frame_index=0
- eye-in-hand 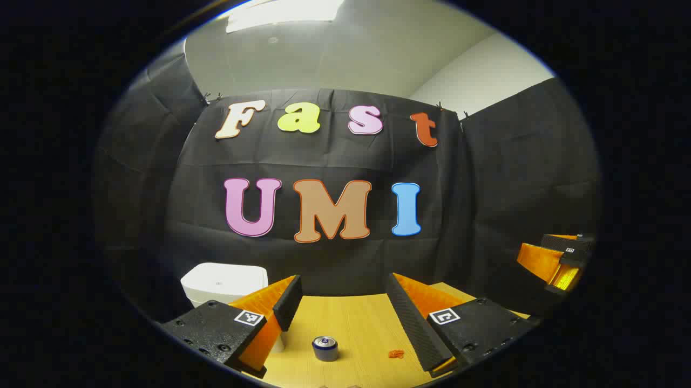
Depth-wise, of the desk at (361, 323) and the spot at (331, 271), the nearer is the desk at (361, 323).
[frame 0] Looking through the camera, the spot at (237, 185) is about 67.0 centimetres away.
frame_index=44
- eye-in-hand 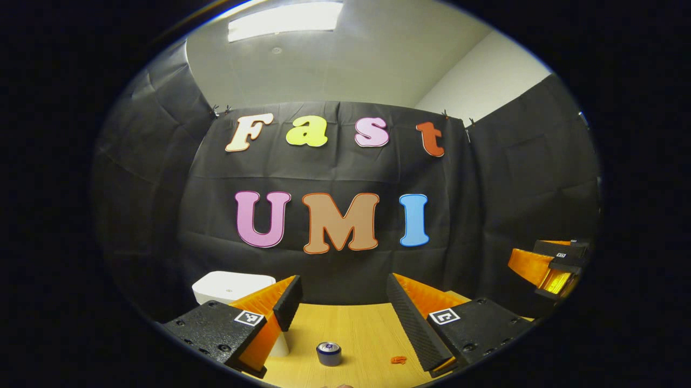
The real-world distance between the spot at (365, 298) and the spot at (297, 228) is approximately 49.1 centimetres.
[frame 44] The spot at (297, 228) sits 70.3 centimetres from the camera.
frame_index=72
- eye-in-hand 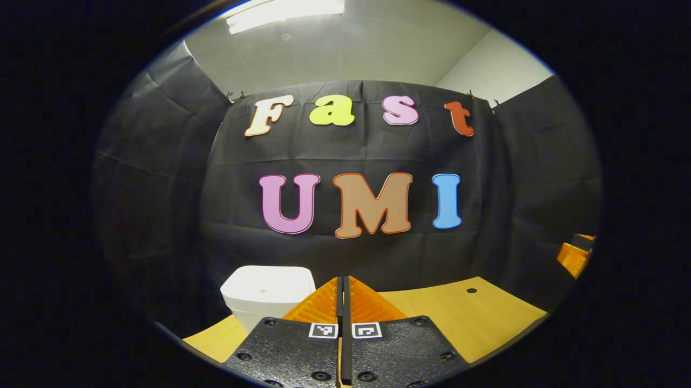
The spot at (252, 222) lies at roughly 72.7 centimetres from the camera.
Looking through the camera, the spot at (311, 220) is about 70.3 centimetres away.
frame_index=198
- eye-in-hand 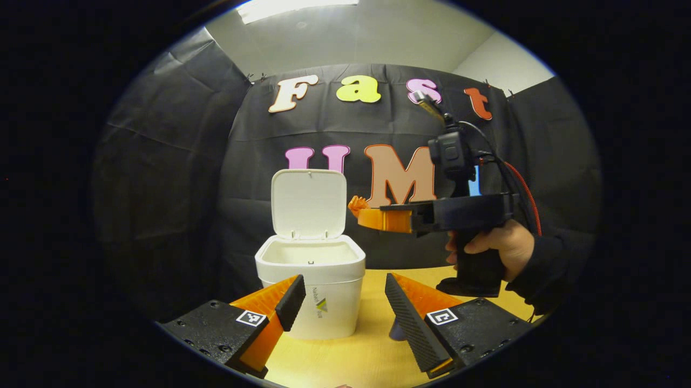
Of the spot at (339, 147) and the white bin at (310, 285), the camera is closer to the white bin at (310, 285).
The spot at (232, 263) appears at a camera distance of 77.0 centimetres.
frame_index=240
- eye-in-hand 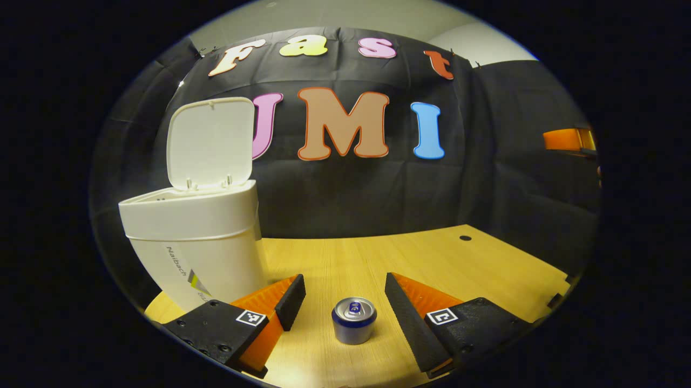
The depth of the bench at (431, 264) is 42.8 centimetres.
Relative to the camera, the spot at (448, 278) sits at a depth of 34.2 centimetres.
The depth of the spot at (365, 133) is 56.3 centimetres.
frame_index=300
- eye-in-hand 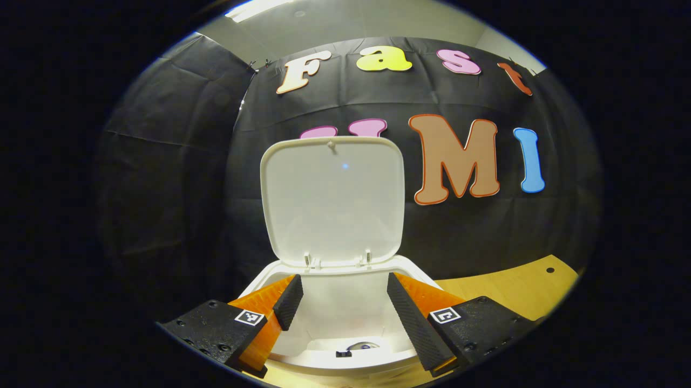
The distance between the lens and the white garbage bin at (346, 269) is 22.3 centimetres.
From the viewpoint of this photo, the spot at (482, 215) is 41.9 centimetres away.
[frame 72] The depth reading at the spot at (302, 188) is 70.7 centimetres.
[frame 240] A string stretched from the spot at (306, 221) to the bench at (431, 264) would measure 46.8 centimetres.
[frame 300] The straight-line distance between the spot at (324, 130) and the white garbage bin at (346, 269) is 49.3 centimetres.
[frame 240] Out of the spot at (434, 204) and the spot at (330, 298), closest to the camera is the spot at (330, 298).
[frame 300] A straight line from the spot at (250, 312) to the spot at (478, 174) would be 60.3 centimetres long.
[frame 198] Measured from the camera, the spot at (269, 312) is 7.3 centimetres away.
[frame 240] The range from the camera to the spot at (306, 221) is 62.6 centimetres.
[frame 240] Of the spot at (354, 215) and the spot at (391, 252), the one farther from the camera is the spot at (354, 215).
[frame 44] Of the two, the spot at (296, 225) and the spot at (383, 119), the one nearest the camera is the spot at (296, 225).
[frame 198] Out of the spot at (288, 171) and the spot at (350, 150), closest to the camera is the spot at (288, 171).
